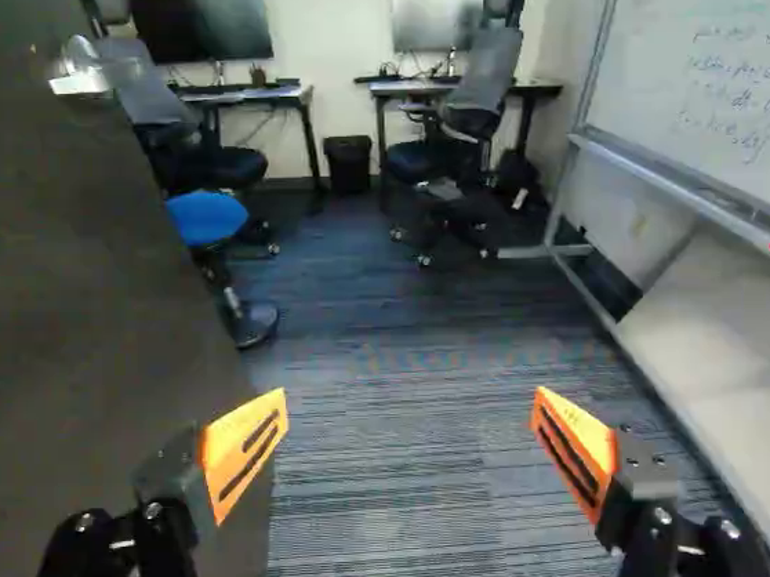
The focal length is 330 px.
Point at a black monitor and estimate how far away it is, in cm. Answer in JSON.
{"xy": [211, 25], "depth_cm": 202.4}
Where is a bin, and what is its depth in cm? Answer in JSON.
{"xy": [345, 151], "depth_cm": 245.9}
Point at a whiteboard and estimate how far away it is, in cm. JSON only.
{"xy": [714, 77], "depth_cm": 82.2}
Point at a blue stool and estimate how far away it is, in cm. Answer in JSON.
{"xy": [211, 218], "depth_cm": 109.6}
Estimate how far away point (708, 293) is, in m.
1.042
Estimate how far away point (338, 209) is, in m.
2.488
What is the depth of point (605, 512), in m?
0.116
